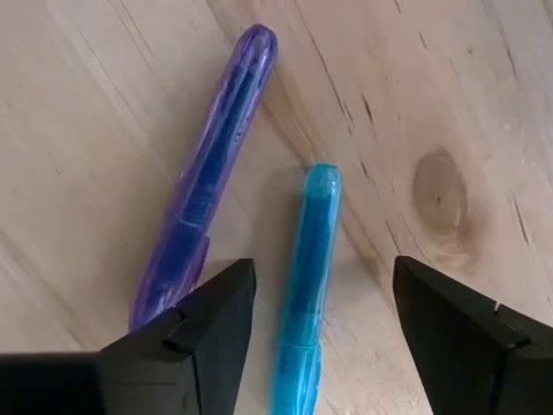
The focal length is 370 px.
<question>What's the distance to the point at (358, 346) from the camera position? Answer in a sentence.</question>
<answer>The z-distance from the camera to the point at (358, 346) is 4.7 in.</answer>
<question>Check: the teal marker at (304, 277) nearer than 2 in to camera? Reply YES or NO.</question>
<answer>NO</answer>
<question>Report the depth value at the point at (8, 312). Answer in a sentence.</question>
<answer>The camera is separated from the point at (8, 312) by 4.4 in.</answer>
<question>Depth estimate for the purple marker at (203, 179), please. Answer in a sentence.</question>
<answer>Seen from the camera, the purple marker at (203, 179) lies at a depth of 3.8 in.</answer>
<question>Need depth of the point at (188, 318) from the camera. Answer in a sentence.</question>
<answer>The distance between the lens and the point at (188, 318) is 2.8 in.</answer>
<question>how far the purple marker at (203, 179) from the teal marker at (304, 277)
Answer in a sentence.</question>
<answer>The teal marker at (304, 277) lies at a distance from the purple marker at (203, 179) of about 1.5 in.</answer>
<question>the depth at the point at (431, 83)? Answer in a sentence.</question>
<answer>The camera sees the point at (431, 83) at a depth of 4.0 in.</answer>
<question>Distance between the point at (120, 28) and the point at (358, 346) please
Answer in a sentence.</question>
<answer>distance from the point at (120, 28) to the point at (358, 346) is roughly 4.5 in</answer>
